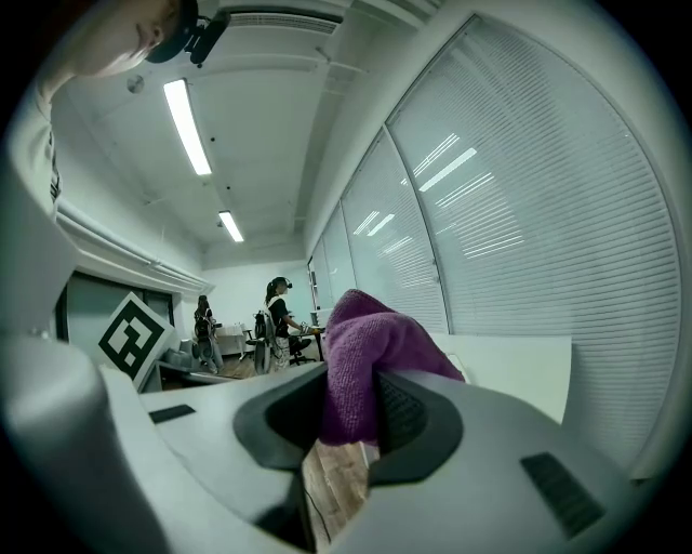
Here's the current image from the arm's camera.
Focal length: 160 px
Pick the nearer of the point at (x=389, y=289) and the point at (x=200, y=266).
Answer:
point at (x=389, y=289)
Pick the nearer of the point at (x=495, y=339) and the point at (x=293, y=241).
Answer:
point at (x=495, y=339)
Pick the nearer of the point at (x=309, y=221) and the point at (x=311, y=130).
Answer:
point at (x=311, y=130)
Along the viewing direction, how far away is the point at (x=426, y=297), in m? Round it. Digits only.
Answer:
1.0
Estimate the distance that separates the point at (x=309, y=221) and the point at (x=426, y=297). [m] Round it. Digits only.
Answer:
3.6
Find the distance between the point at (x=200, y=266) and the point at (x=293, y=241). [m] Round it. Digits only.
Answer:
2.9
